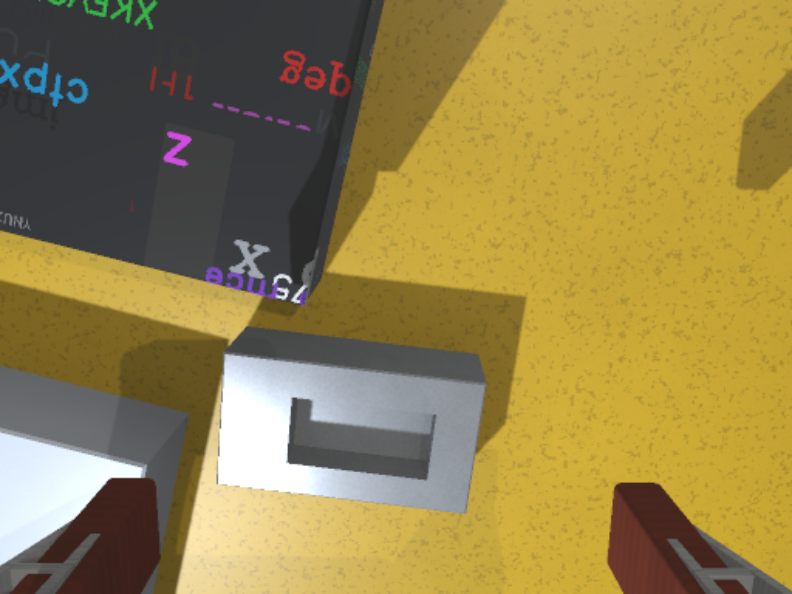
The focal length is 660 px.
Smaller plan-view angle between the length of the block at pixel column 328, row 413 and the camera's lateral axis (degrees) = 7
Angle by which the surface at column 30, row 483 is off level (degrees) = 0
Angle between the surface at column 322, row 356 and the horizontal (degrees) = 89
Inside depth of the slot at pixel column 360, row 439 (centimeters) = 1.1
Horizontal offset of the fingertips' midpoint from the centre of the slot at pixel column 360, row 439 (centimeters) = 1.4
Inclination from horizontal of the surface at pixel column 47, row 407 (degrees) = 90
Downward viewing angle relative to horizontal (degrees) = 76
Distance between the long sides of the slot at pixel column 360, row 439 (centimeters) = 1.9
